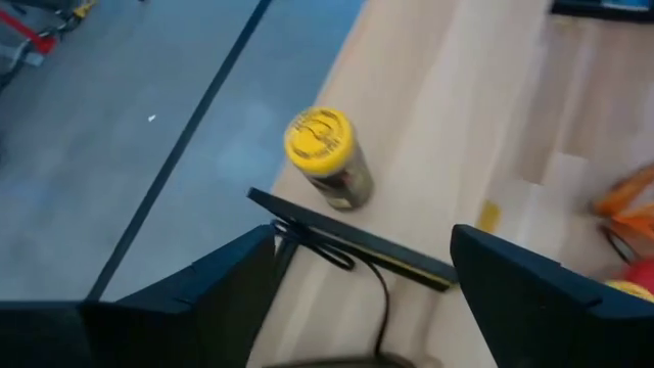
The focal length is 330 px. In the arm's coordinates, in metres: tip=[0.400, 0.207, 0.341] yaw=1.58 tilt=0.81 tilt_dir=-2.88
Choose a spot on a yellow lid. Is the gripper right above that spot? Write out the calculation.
Yellow lid: at (327, 156)
Where the gripper would land: (411, 313)
Error right in the image ≈ -0.033 m
Error up in the image ≈ 0.081 m
Image right, in the arm's axes = (cos(yaw), sin(yaw)) = (cos(1.58), sin(1.58)) = (-0.009, 1.000)
Image up, in the arm's axes = (-sin(yaw), cos(yaw)) = (-1.000, -0.009)
Move = error right × image right + error up × image up = -0.033 × (-0.009, 1.000) + 0.081 × (-1.000, -0.009) = (-0.081, -0.034) m
Target = tip + move = (0.400, 0.207) + (-0.081, -0.034) = (0.319, 0.173) m
Length of the move = √((-0.081)² + (-0.034)²) = 0.088 m
Lined up (within 0.02 m)? 0.088 ≥ 0.02, so no
